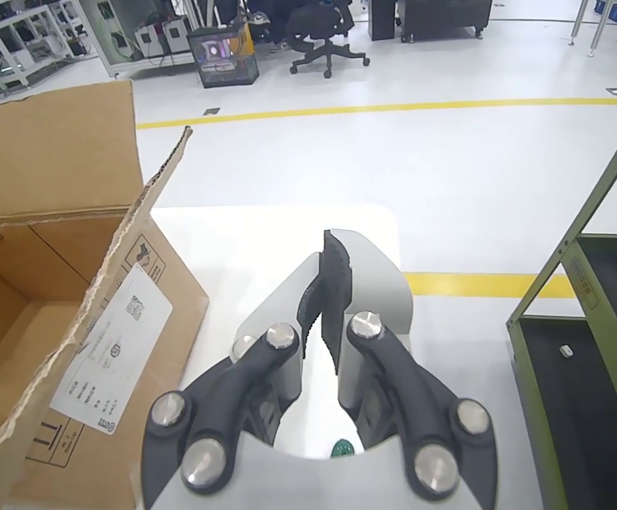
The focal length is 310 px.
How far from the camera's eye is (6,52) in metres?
3.437

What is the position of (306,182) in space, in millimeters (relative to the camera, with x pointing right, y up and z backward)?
(-25, 376, -1600)

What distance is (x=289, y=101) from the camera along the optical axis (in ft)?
7.448

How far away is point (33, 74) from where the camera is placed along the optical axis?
3.884 meters

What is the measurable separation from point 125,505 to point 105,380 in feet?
0.400

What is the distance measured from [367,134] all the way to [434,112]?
0.492 meters

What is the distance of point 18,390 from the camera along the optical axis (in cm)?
37.8

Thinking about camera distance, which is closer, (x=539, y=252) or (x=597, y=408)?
(x=597, y=408)

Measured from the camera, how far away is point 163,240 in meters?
0.321

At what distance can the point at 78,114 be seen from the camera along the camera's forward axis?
29.9 centimetres

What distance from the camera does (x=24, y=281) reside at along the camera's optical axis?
0.423m

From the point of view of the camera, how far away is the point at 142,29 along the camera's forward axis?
9.309 ft

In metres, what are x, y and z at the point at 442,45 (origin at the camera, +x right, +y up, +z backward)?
(1.200, 1.895, -2.633)

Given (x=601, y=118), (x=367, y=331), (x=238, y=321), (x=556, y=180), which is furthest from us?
(x=601, y=118)

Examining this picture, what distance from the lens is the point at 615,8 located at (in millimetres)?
2556

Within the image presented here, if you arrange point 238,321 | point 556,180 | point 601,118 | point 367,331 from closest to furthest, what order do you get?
point 367,331, point 238,321, point 556,180, point 601,118

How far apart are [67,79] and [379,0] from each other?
11.911ft

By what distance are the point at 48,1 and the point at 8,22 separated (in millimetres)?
637

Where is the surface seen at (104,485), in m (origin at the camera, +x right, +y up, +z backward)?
(-0.167, -0.188, -0.246)

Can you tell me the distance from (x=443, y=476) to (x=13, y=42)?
5.737 m

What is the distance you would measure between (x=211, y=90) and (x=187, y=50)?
667mm

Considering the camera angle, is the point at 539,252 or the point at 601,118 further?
the point at 601,118

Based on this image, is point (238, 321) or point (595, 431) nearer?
point (238, 321)
